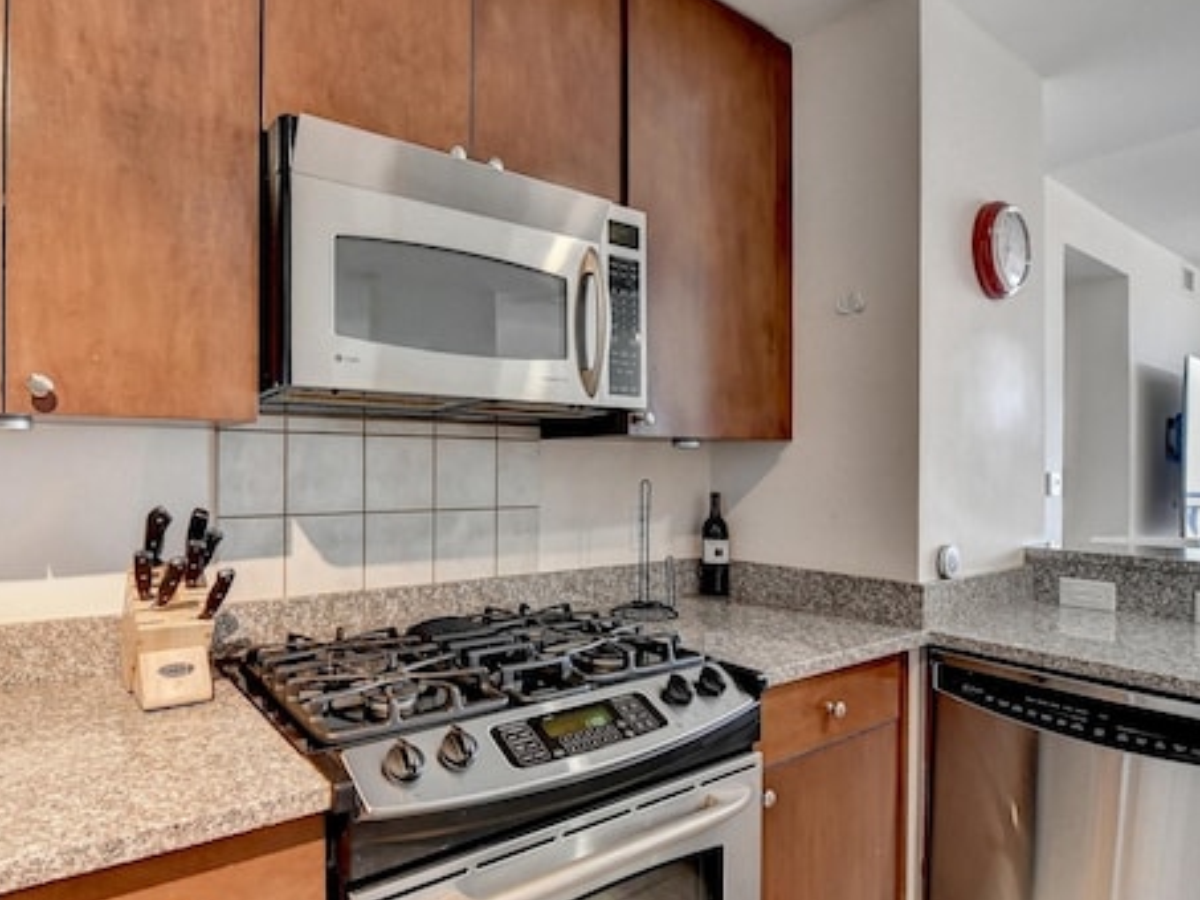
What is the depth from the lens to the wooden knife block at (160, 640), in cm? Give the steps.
Opposite edges: (178, 586), (178, 707)
Physical size across the view ≈ 19.2 cm
Apparent size = 707 − 586 = 121 px
Focal length ≈ 780 px
Distance from the camera = focal length × physical size ÷ apparent size = 780 × 19.2 ÷ 121 = 123.8 cm
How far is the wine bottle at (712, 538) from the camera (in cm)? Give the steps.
Opposite edges: (716, 491), (714, 597)
Physical size across the view ≈ 30.6 cm
Apparent size = √((716 − 714)² + (597 − 491)²) = 106 px
Distance from the camera = focal length × physical size ÷ apparent size = 780 × 30.6 ÷ 106 = 225.2 cm
